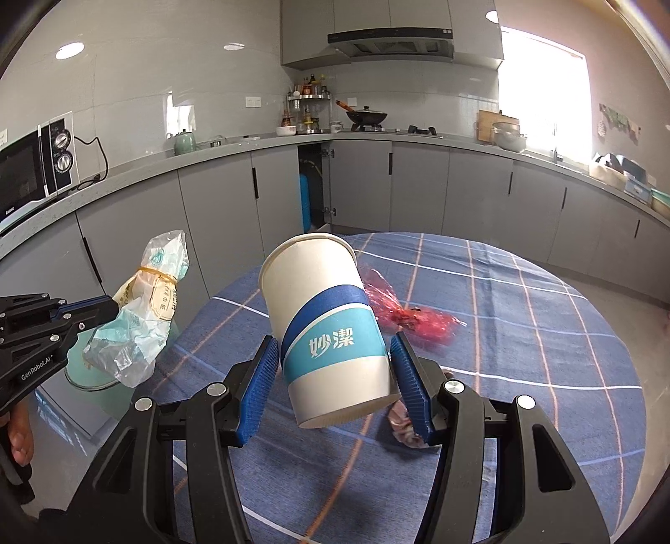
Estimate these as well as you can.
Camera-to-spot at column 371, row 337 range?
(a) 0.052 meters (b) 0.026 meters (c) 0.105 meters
(c) 0.105 meters
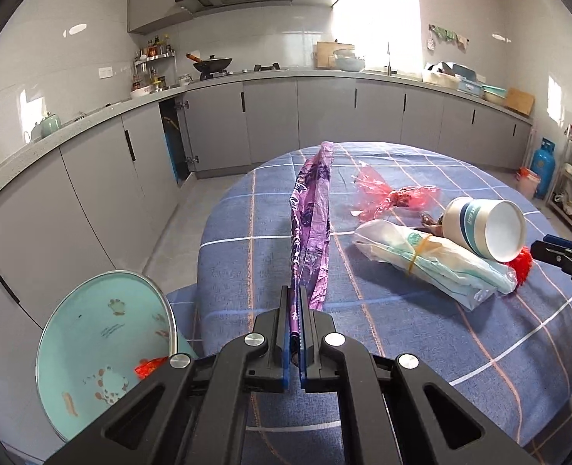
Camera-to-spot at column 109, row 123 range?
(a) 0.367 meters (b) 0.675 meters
(b) 0.675 meters
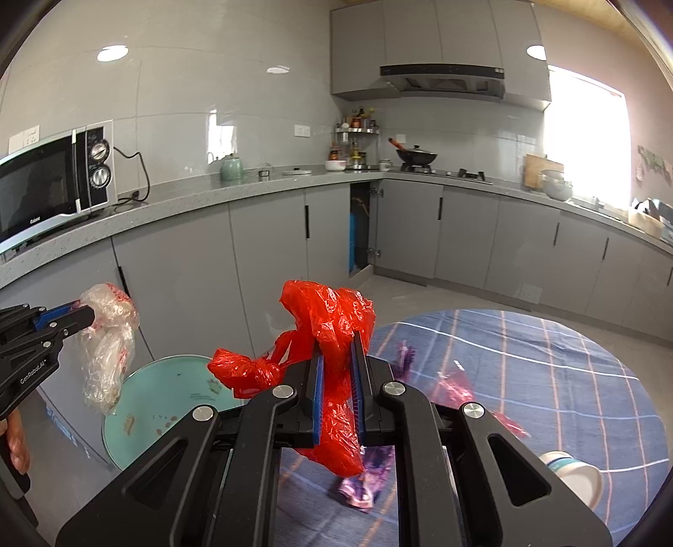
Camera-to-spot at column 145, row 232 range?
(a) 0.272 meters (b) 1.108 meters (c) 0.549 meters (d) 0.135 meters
(c) 0.549 meters
